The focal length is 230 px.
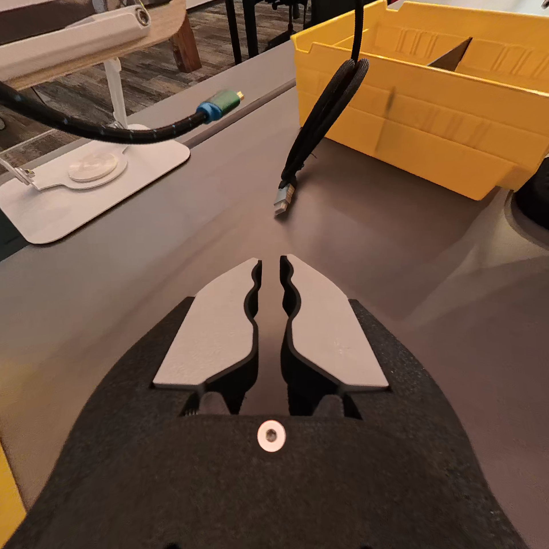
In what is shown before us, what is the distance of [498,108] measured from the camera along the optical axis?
196 mm

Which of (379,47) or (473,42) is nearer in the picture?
(473,42)

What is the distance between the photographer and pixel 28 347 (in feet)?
0.640

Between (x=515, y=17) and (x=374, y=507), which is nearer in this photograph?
(x=374, y=507)

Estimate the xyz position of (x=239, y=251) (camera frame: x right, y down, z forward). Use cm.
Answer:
(-3.6, -2.4, 24.0)

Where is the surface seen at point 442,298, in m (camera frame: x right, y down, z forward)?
(0.147, 0.021, 0.201)

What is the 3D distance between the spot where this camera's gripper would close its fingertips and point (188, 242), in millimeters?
141

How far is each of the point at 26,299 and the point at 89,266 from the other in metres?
0.059

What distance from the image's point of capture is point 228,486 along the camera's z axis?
4.2 centimetres

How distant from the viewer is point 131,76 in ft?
7.990

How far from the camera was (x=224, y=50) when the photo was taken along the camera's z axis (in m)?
2.697

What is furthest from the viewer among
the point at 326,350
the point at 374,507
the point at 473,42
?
the point at 473,42

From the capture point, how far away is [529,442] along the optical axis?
0.147m

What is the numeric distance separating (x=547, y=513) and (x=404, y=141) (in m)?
0.321

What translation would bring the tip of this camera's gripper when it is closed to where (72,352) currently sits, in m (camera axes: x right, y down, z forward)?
(-0.166, 0.073, 0.047)

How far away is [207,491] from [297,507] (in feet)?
0.054

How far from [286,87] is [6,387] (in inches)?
22.54

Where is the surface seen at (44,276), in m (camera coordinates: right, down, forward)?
(-0.233, 0.002, 0.233)

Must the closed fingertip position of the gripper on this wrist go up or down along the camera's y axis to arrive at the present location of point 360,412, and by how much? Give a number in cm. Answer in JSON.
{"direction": "down", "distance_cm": 4.3}

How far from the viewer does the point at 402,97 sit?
9.44 inches

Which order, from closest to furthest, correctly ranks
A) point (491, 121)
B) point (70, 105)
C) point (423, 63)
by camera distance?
point (491, 121), point (423, 63), point (70, 105)

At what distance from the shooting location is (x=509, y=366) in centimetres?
17.0

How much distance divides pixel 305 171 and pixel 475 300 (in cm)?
23.2

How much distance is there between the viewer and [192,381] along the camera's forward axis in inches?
2.50

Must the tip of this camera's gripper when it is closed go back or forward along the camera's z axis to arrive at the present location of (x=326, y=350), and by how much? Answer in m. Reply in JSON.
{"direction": "back", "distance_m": 0.071}

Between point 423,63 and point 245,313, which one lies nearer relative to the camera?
point 245,313
